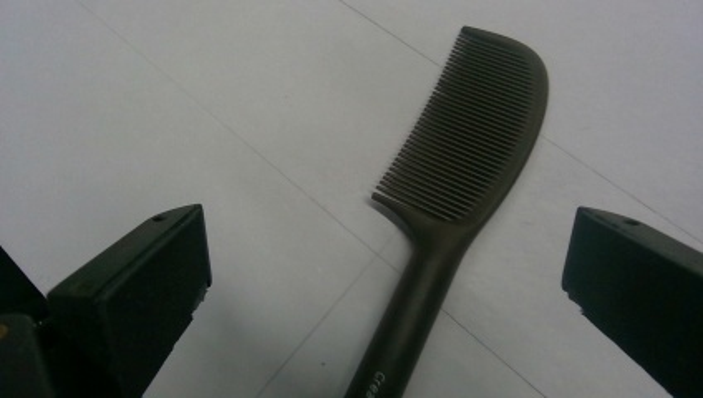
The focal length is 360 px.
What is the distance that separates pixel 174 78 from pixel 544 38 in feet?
0.624

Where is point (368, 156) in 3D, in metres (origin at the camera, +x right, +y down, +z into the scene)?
(0.008, -0.020, 0.169)

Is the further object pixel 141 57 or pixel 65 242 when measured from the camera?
pixel 141 57

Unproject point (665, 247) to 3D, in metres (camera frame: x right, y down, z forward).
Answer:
(0.061, 0.010, 0.070)

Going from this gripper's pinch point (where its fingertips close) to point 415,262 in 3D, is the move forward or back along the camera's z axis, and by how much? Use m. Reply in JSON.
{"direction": "forward", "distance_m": 0.032}

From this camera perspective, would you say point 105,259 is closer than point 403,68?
Yes

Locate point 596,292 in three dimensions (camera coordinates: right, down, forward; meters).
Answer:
(0.057, 0.022, 0.083)

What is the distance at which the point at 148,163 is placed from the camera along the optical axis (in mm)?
172

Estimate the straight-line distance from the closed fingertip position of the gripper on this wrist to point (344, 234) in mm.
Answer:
50

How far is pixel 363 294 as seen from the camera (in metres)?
0.153

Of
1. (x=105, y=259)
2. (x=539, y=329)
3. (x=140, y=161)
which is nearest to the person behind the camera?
(x=105, y=259)

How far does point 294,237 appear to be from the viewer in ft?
0.526

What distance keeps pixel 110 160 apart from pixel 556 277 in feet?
0.692

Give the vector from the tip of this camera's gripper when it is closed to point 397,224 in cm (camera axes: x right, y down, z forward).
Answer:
(1.2, 0.5, 4.8)

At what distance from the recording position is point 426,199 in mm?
156

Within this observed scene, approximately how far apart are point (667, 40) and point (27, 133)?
323mm

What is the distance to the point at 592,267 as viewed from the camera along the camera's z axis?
8.3 centimetres

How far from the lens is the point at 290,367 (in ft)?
0.479

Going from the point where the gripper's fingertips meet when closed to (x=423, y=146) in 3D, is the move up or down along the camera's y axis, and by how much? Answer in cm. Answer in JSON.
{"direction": "up", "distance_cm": 3.0}

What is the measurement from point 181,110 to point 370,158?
0.098 meters

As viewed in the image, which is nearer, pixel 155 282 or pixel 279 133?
pixel 155 282

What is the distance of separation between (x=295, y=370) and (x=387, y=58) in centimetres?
15.1

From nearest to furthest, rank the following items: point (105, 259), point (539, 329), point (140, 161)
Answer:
point (105, 259)
point (539, 329)
point (140, 161)

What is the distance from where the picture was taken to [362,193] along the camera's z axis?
0.165m

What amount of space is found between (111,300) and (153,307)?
11mm

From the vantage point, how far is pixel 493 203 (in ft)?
0.500

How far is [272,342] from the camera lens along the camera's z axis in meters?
0.149
